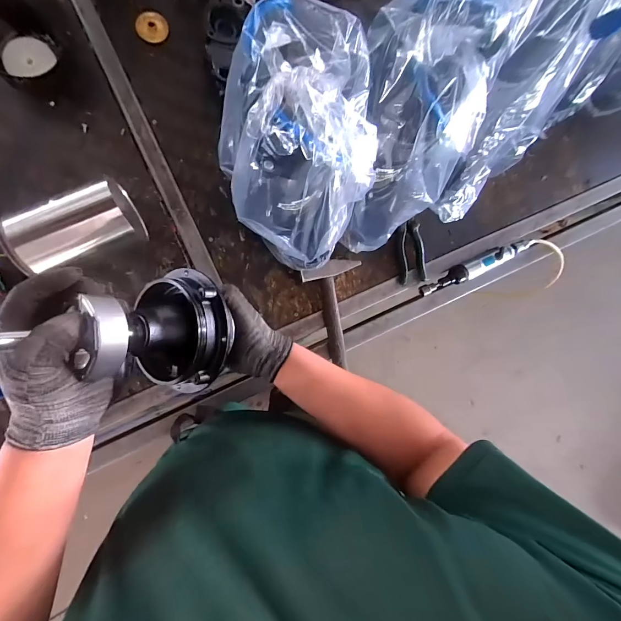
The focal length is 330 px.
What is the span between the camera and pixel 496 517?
9.40 inches

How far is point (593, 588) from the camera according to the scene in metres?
0.177

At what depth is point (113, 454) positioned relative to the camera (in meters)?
0.620

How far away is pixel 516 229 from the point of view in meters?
0.787

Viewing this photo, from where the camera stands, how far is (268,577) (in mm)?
218

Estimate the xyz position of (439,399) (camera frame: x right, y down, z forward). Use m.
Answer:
(0.661, 0.460, 1.698)

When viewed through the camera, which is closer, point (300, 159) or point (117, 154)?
point (300, 159)

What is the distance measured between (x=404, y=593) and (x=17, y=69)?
88.5 cm

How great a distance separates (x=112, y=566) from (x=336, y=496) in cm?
20.0

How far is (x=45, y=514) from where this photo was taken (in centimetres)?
28.2

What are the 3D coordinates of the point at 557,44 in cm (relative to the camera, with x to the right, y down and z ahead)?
(29.9, -32.3, 40.0)

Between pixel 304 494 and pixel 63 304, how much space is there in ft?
0.910

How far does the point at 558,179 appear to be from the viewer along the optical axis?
0.759 meters

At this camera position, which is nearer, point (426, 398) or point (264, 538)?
point (264, 538)

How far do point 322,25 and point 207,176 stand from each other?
0.430 metres

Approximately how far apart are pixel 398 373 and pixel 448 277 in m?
1.070

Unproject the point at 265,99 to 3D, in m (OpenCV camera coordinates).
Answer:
(-0.043, -0.198, 0.310)

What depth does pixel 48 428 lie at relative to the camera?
0.277m

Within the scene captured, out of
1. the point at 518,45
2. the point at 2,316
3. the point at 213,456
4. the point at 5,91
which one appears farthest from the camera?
the point at 5,91

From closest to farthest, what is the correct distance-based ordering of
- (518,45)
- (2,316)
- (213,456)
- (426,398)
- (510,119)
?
(2,316) < (213,456) < (518,45) < (510,119) < (426,398)

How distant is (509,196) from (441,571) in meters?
0.817

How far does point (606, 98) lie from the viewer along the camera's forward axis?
722mm

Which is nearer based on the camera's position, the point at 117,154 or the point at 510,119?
the point at 510,119
